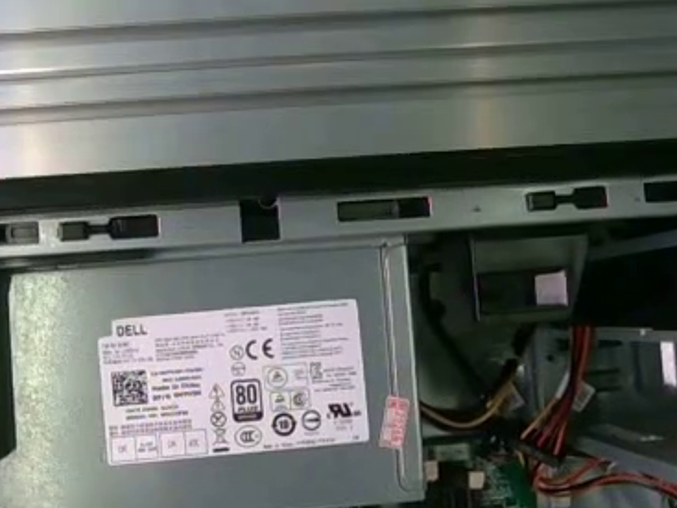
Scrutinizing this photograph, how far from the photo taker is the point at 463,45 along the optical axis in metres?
0.405

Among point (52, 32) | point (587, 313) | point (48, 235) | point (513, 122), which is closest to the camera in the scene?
point (48, 235)

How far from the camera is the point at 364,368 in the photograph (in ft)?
0.717

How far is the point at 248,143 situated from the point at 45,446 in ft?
0.708

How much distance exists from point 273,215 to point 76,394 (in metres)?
0.078

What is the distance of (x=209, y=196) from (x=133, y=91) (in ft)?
0.637

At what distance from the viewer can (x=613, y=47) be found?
1.378 ft

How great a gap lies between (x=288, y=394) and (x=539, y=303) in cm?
8.3

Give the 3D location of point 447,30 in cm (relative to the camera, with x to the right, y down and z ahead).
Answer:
(5.7, -11.9, 40.4)

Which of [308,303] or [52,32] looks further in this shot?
[52,32]

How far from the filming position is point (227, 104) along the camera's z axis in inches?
14.98

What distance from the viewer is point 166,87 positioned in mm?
376

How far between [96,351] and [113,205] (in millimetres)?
43

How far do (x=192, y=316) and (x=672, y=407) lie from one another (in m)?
0.279

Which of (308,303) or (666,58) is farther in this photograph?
(666,58)

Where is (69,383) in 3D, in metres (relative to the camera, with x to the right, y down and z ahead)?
(-0.078, 0.038, 0.203)

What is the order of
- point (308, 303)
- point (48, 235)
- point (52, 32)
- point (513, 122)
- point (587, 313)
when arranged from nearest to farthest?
point (48, 235)
point (308, 303)
point (587, 313)
point (52, 32)
point (513, 122)

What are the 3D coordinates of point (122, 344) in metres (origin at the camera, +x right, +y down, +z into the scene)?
(-0.063, 0.026, 0.207)

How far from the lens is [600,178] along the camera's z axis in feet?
0.742

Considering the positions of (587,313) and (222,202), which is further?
(587,313)

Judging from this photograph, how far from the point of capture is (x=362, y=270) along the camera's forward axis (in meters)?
0.221

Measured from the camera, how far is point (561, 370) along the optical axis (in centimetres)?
36.8

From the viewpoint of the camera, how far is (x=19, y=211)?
19.6 centimetres
